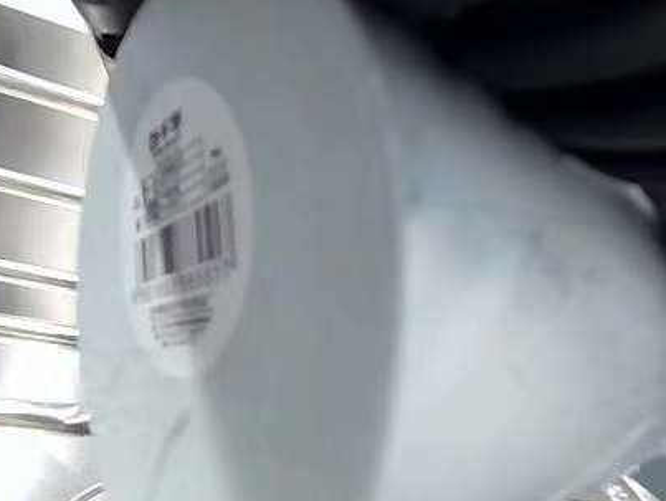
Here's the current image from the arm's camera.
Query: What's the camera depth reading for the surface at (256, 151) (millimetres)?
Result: 60 millimeters
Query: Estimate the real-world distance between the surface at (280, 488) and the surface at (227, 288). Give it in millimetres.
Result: 24 millimeters
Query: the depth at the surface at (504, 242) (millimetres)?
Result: 55 millimeters
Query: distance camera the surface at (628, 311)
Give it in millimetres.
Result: 67 millimeters
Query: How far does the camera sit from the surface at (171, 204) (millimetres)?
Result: 72 millimeters
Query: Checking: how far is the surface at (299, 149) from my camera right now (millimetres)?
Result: 55 millimeters
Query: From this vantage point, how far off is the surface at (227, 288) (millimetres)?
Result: 64 millimeters
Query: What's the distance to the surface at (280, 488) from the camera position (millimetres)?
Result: 59 millimeters
